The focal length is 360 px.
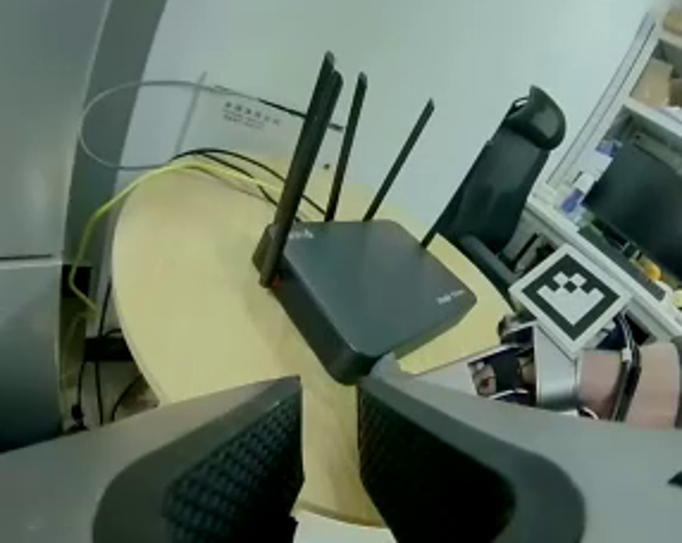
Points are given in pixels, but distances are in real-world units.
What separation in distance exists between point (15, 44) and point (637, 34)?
100.24 inches

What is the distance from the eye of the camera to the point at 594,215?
1.53 metres

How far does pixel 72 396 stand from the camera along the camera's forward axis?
75.8cm

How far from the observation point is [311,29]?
1.769ft

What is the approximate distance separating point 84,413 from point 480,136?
1.30 meters

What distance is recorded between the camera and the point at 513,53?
79.6 centimetres

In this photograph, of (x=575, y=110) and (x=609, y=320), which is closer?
(x=609, y=320)

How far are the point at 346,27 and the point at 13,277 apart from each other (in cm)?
63.6

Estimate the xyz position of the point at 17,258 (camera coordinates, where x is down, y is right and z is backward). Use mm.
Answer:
(2, -294, -266)

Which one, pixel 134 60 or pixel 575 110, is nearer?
pixel 134 60

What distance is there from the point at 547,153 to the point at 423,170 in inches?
30.93

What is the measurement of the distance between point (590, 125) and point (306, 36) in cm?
191.6

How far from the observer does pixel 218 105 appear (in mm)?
562

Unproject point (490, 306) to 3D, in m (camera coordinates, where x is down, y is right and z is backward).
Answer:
(0.063, 0.247, -0.585)

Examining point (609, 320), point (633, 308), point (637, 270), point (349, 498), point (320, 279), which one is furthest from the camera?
point (637, 270)

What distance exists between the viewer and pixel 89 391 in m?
0.81

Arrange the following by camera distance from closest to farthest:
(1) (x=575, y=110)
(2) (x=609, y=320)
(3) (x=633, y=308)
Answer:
(2) (x=609, y=320), (3) (x=633, y=308), (1) (x=575, y=110)

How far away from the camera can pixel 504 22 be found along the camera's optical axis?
2.322ft

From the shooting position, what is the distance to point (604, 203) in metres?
1.49

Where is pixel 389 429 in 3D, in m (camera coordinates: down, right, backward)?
(0.043, 0.013, -0.097)

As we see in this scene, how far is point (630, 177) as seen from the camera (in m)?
1.38

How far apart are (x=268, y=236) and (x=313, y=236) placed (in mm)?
57

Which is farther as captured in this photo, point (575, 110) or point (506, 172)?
point (575, 110)
